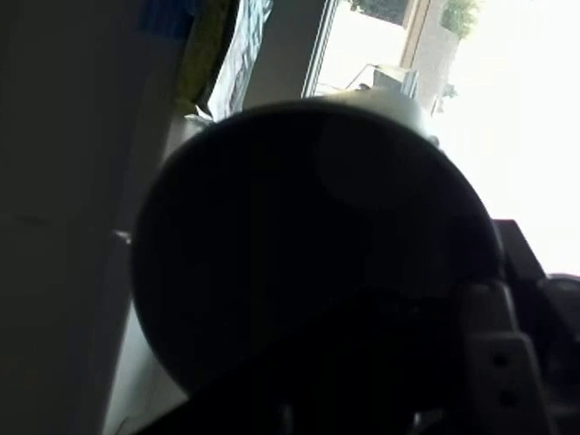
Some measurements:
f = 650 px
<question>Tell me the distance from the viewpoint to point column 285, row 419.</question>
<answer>3.7 inches.</answer>
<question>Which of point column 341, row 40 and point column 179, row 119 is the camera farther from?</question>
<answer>Looks like point column 341, row 40.</answer>
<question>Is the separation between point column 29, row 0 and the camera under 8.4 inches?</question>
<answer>nope</answer>
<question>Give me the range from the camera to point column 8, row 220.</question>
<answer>Somewhere near 15.3 inches.</answer>
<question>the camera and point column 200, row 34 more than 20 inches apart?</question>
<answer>nope</answer>
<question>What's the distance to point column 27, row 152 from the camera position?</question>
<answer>Approximately 14.8 inches.</answer>
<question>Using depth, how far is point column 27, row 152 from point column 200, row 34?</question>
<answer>approx 4.8 inches</answer>
